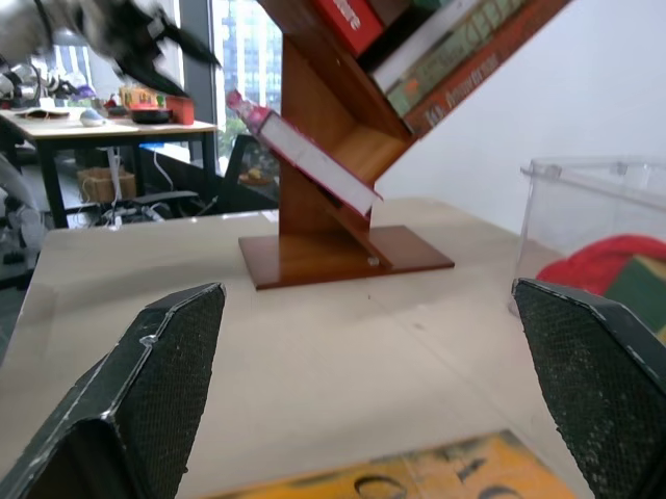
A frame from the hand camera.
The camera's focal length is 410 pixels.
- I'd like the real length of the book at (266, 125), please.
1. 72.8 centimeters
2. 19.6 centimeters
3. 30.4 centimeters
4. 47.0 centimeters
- 2
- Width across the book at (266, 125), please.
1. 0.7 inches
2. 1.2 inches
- 2
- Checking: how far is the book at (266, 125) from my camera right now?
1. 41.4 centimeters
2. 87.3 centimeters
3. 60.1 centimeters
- 1
